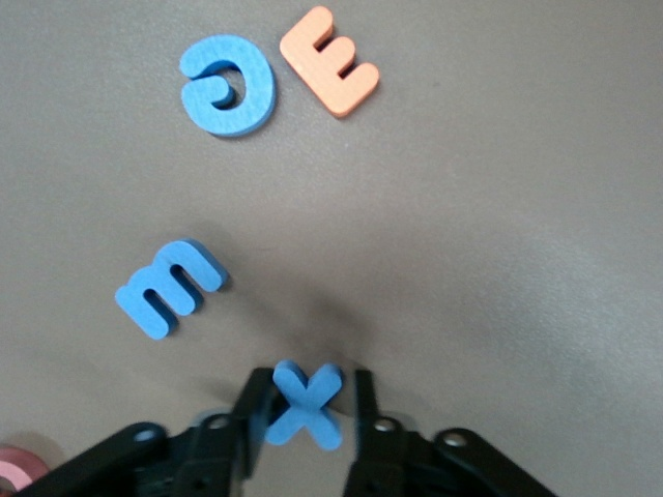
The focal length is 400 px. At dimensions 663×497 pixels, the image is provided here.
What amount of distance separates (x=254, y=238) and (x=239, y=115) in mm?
43

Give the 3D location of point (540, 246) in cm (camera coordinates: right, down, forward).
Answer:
(7.6, -0.2, 14.7)

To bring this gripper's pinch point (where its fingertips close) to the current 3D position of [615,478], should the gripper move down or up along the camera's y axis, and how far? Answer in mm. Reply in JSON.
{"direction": "down", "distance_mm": 29}

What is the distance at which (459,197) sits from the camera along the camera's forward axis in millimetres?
145

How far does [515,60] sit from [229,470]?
5.97 inches

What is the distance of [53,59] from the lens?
14.0 cm

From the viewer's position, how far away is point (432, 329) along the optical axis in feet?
0.501

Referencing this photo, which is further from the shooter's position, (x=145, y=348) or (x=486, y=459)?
(x=145, y=348)

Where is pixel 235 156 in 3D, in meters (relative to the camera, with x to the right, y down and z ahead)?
(-0.036, -0.035, 0.145)

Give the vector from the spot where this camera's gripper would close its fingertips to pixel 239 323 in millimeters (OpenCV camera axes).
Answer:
(-26, -35, -10)

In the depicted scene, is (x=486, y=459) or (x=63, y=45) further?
(x=63, y=45)

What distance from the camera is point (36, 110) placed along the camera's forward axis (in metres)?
0.143

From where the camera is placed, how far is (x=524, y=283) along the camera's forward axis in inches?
5.88

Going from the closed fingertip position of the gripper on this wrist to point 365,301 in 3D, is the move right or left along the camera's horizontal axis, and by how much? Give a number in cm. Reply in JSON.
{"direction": "right", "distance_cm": 2.2}

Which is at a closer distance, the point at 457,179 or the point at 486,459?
the point at 486,459

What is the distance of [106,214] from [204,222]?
0.037 meters

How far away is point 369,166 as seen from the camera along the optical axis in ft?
0.472

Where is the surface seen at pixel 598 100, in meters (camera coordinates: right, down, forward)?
(0.092, -0.053, 0.139)

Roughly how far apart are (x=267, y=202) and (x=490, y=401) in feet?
0.378

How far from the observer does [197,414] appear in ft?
0.527

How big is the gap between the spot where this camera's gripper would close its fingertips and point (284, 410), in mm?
15

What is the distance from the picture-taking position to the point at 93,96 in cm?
14.2

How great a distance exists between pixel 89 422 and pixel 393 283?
0.444 ft

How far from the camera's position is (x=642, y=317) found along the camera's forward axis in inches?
5.92

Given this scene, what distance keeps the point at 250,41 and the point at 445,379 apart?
14.1 centimetres
